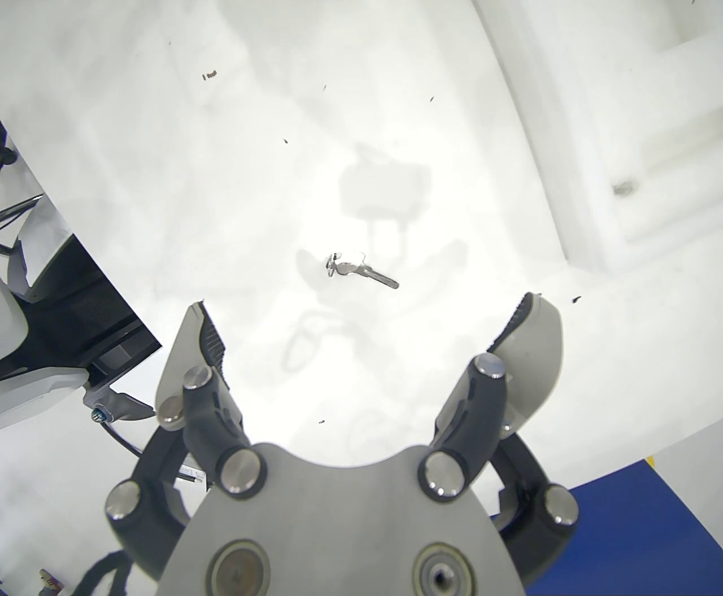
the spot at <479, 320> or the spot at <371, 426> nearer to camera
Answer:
the spot at <479, 320>
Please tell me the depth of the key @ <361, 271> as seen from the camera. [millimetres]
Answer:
roughly 238 mm
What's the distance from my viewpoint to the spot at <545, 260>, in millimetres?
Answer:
roughly 214 mm
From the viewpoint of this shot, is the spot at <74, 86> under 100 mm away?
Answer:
no
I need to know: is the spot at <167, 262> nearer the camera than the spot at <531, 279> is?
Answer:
no
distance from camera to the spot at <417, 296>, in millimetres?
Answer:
roughly 238 mm
